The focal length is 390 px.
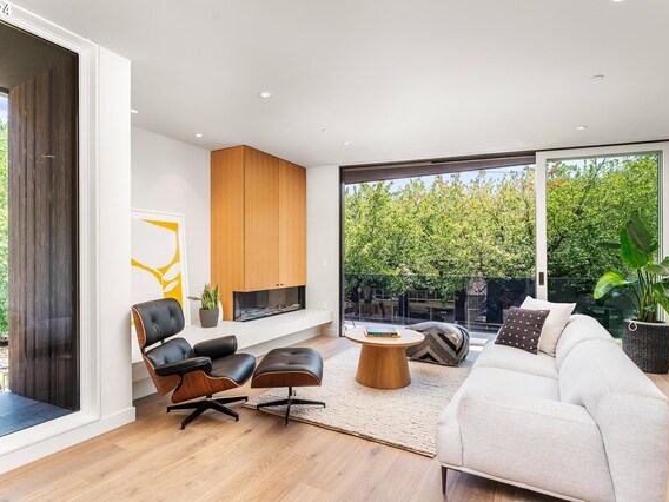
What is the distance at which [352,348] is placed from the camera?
16.7 feet

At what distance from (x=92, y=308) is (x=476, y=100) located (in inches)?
136

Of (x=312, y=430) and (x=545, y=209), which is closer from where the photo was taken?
(x=312, y=430)

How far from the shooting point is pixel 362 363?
370 centimetres

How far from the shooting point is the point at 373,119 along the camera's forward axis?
3934 mm

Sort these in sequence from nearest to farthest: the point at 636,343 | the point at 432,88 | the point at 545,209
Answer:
the point at 432,88 < the point at 636,343 < the point at 545,209

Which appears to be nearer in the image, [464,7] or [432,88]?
[464,7]

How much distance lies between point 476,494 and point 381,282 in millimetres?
3941

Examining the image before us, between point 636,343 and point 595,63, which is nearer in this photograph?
point 595,63

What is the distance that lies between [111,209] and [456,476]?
282 centimetres

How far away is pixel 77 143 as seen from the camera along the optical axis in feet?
8.74

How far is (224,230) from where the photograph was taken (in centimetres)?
499

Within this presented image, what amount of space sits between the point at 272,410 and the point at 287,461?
2.47 feet

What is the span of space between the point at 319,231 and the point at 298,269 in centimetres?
68

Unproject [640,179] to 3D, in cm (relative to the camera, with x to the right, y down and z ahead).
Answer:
(367, -86, 465)

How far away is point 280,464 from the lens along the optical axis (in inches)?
91.5

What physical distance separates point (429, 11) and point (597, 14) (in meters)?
0.95

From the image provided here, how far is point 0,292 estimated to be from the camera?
2348 mm

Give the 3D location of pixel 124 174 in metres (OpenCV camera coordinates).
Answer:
(-1.54, -0.56, 2.84)

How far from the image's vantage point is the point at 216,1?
2115mm

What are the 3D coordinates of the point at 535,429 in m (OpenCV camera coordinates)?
(0.94, 0.84, 1.82)

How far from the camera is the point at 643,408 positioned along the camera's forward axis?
1613mm

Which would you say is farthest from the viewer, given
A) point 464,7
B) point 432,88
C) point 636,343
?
point 636,343
